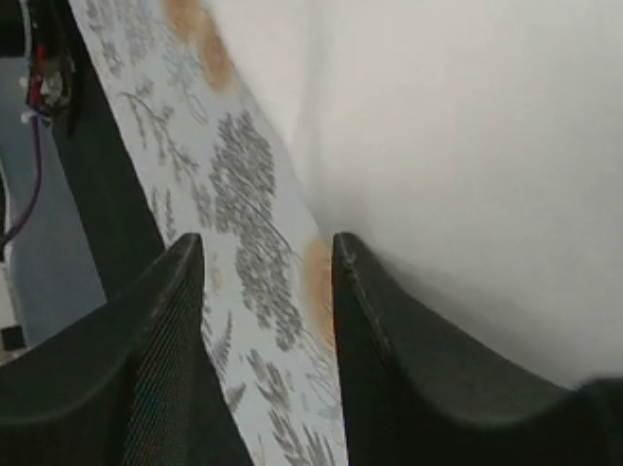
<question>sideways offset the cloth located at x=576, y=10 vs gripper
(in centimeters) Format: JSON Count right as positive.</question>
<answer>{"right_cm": 5.3}</answer>
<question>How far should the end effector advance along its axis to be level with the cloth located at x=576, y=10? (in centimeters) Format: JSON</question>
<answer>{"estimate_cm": 1.8}</answer>
